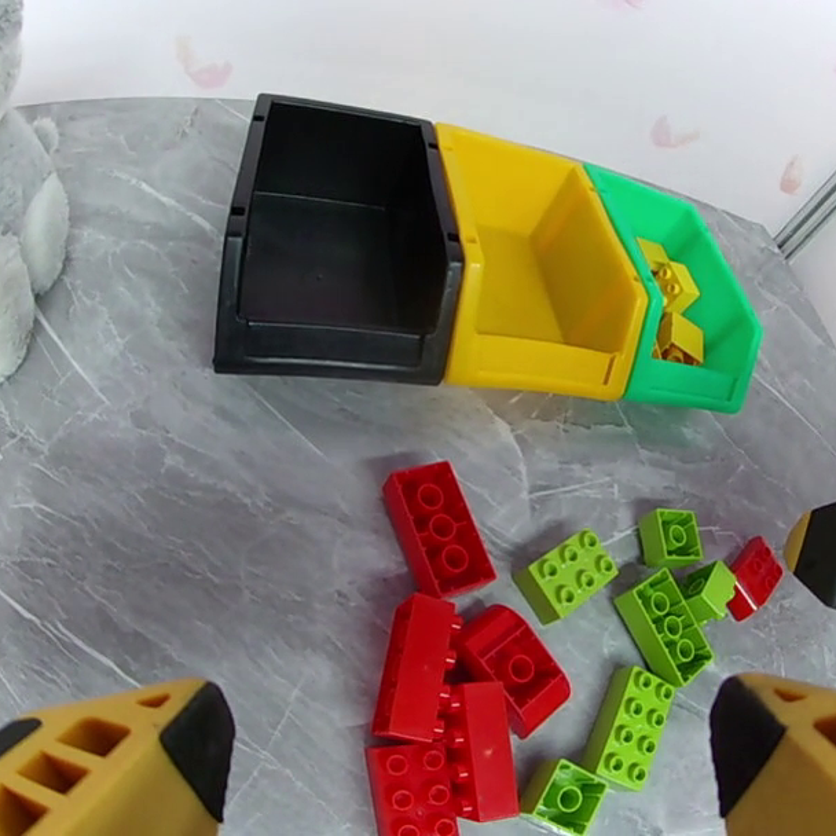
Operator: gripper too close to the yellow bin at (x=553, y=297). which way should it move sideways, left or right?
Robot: left
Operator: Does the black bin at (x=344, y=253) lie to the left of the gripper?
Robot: yep
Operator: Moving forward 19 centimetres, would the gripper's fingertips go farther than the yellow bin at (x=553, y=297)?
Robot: nope
